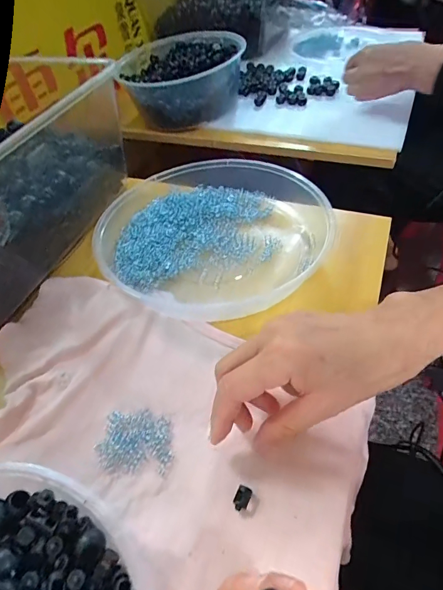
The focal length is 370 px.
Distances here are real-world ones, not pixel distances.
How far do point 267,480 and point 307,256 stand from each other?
8.20 inches

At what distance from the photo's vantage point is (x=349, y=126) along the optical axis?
620mm

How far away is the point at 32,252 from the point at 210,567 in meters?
0.305

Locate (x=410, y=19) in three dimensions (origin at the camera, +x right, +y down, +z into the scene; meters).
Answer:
(0.408, -0.596, 0.799)

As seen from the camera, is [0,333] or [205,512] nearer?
[205,512]

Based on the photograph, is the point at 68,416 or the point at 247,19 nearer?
the point at 68,416

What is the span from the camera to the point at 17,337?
34.1 cm

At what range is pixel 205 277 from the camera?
0.364 metres

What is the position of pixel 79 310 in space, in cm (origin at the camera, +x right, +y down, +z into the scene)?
(-13.5, 1.5, 35.3)

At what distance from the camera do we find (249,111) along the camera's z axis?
0.661 metres

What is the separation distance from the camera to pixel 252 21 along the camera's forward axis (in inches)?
30.26

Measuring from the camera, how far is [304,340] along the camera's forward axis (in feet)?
0.711

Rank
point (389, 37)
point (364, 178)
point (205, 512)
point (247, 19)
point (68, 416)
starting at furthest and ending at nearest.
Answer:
point (389, 37) → point (247, 19) → point (364, 178) → point (68, 416) → point (205, 512)

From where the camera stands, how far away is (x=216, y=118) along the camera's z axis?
2.153 feet

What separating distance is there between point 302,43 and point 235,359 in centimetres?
89.6

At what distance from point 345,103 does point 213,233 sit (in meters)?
0.405

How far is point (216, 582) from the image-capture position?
0.715ft

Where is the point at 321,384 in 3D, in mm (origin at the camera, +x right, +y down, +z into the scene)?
(59, 53, 216)

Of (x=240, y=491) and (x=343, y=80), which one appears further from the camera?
(x=343, y=80)

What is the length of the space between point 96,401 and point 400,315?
235 mm

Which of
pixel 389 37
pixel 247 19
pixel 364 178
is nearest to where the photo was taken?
pixel 364 178

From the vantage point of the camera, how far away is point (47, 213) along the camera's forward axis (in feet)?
1.166

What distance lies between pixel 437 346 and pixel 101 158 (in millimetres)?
392
